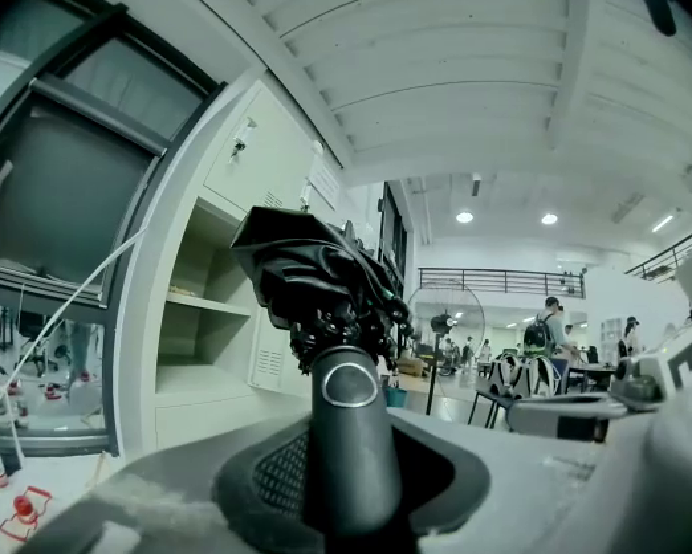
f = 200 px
Query: What is the distance between the camera and the crumpled canopy? It may not be in the frame, in which case answer 'NOT_FOUND'.
Result: About 3.5 in
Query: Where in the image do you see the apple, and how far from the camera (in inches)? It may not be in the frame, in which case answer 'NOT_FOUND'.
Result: NOT_FOUND
